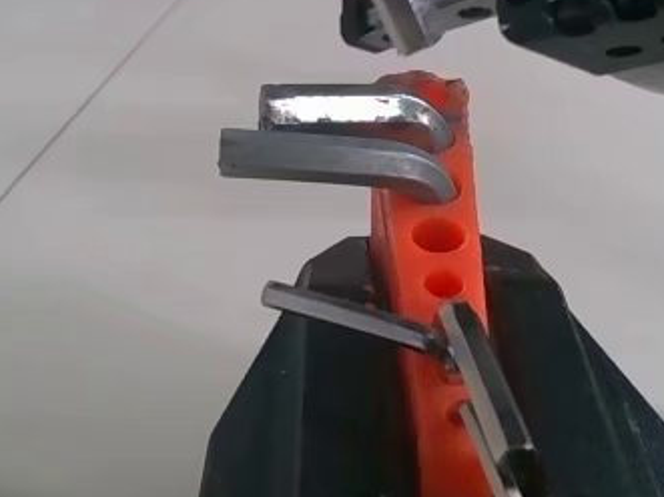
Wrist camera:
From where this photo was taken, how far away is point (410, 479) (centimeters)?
6.7 cm.

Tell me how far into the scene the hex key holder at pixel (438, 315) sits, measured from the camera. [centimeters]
6.9 cm.

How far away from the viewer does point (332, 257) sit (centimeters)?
9.0 cm.

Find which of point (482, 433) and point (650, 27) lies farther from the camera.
Point (650, 27).

